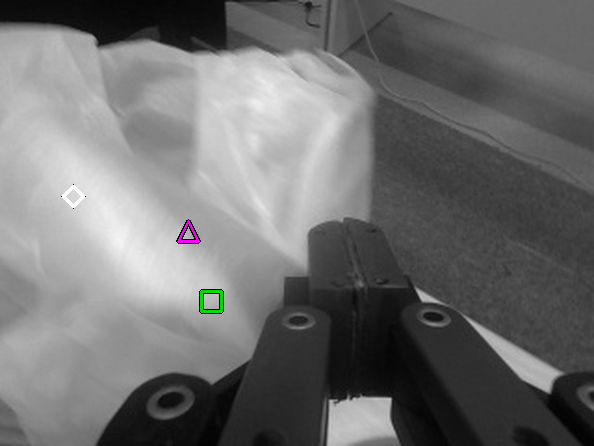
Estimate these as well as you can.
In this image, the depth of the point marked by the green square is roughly 11.5 cm.
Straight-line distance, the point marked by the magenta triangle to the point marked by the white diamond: 3.9 cm.
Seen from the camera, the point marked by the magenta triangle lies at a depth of 12.9 cm.
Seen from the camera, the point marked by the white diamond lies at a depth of 13.0 cm.
